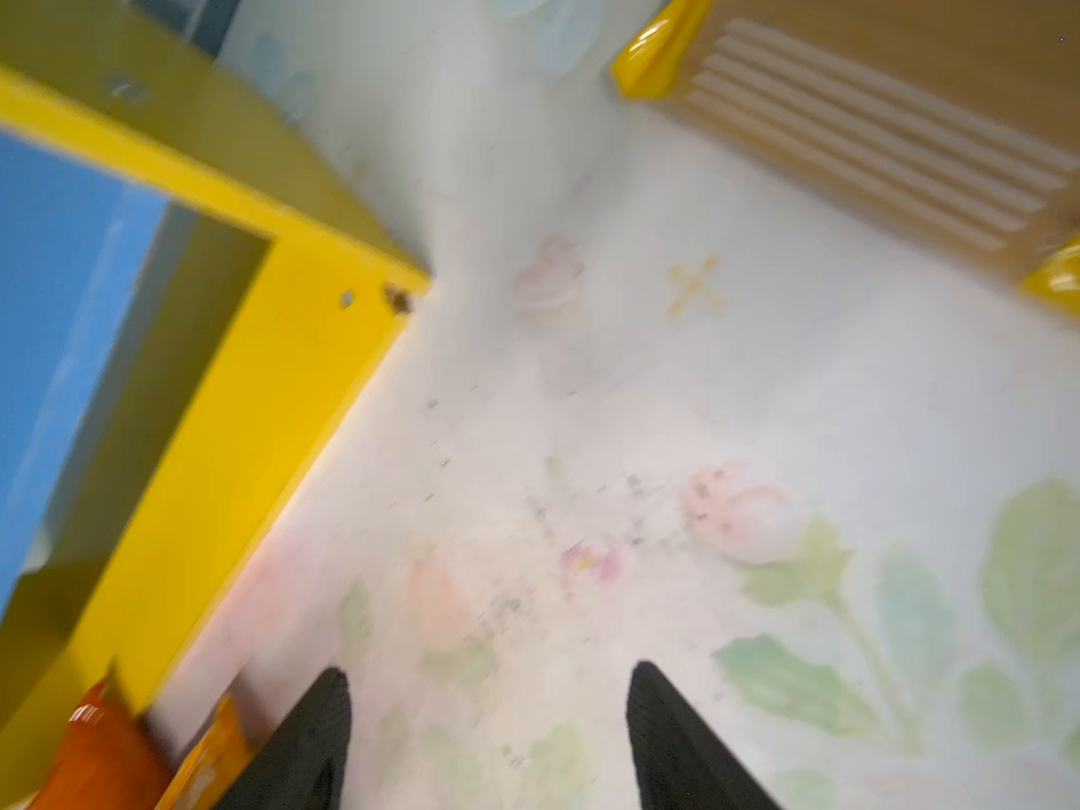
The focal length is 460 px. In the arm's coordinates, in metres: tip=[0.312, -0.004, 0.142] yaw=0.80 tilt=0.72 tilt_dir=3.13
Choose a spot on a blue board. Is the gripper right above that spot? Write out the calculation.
Blue board: at (28, 233)
Going straight down, the gripper lands at: (628, 554)
Offset right in the picture: about -0.186 m
Offset up in the picture: about 0.123 m
Picture right, in the arm's axes = (cos(yaw), sin(yaw)) = (cos(0.80), sin(0.80)) = (0.697, 0.717)
Picture up, in the arm's axes = (-sin(yaw), cos(yaw)) = (-0.717, 0.697)
Move = offset right * picture right + offset up * picture up = -0.186 * (0.697, 0.717) + 0.123 * (-0.717, 0.697) = (-0.218, -0.048) m
Target = tip + move = (0.312, -0.004) + (-0.218, -0.048) = (0.094, -0.052) m
Distance to move = sqrt((-0.218)^2 + (-0.048)^2) = 0.223 m
Lined up (within 0.02 m)? 0.223 >= 0.02, so no
